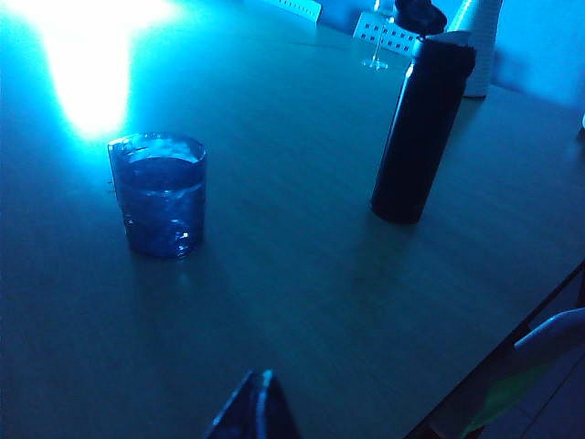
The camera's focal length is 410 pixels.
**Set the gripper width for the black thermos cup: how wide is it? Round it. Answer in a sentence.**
I'd say 0.06 m.

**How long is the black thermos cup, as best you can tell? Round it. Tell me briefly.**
Roughly 0.21 m at its longest.

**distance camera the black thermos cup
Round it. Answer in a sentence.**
I'd say 0.41 m.

